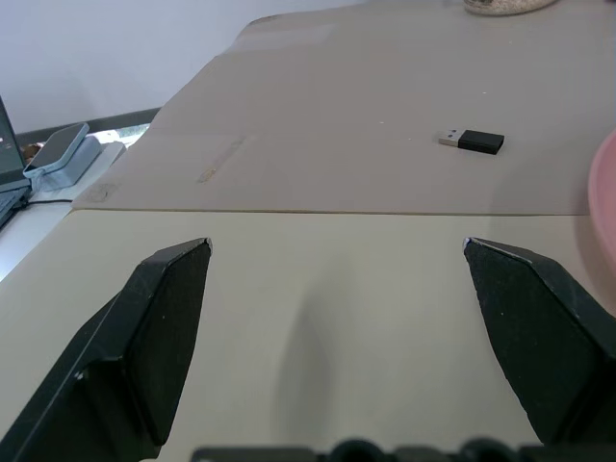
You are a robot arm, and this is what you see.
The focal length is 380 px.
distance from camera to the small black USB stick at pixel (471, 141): 22.6 centimeters
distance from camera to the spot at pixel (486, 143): 22.1 centimeters
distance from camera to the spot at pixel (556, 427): 6.7 centimeters
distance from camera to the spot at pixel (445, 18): 41.5 centimeters
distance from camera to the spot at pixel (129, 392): 6.1 centimeters
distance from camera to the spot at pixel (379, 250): 18.4 centimeters
